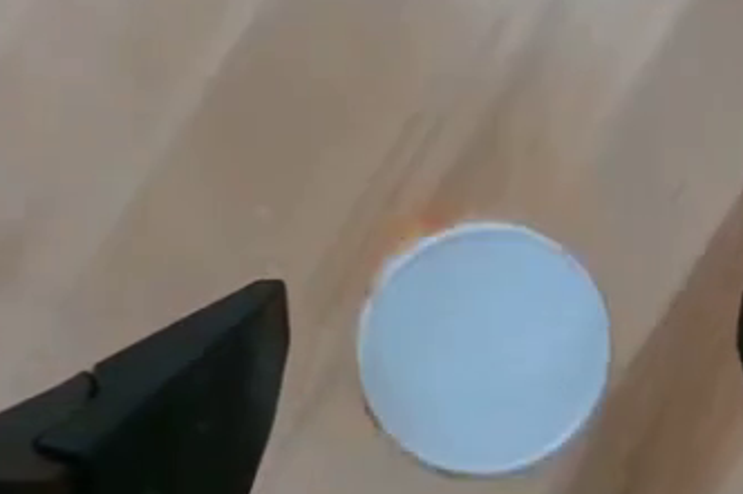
Tell me the width of the white cap in the real world. -> 45 millimetres
